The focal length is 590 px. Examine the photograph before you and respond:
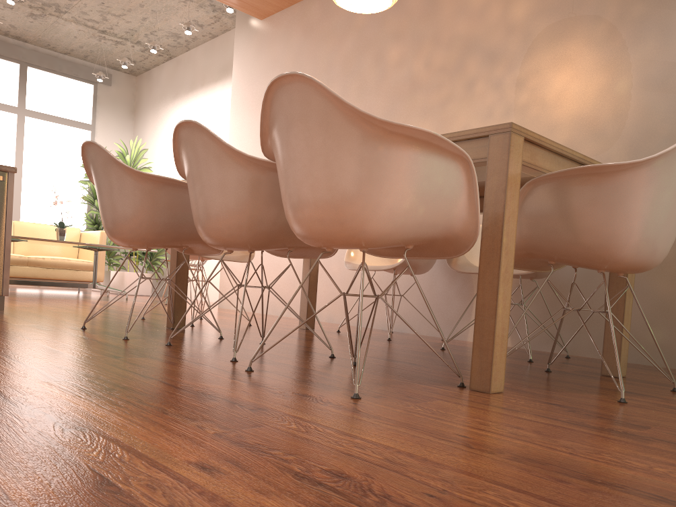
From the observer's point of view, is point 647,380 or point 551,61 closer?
point 647,380

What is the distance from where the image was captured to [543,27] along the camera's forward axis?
3.70 m

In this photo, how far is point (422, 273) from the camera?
3.82 metres

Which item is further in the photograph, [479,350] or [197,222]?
[197,222]

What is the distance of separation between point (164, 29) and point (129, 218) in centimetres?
592

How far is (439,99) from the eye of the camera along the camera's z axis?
13.9 ft

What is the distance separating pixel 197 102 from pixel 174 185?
5883mm

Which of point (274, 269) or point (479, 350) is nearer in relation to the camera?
point (479, 350)

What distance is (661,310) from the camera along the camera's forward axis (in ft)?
9.95

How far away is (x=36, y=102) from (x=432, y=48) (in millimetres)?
6602

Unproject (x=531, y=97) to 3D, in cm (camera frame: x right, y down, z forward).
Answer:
(117, -93, 371)

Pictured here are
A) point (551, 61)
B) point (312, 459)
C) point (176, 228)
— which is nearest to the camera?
point (312, 459)

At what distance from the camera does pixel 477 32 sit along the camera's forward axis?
4.06 metres

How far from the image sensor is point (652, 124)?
3.18 metres

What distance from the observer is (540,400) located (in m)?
1.70

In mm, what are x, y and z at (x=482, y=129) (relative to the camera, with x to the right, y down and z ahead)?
(445, -378, 1877)

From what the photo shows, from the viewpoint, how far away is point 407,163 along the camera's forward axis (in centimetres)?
165

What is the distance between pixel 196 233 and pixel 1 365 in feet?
4.14

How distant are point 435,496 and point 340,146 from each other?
1046 mm

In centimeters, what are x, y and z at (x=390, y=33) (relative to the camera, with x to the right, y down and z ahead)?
(40, -164, 464)

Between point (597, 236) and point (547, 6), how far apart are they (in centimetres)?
231

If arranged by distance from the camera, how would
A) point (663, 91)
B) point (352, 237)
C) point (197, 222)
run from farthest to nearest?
point (663, 91), point (197, 222), point (352, 237)

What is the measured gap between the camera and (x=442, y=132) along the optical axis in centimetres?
418
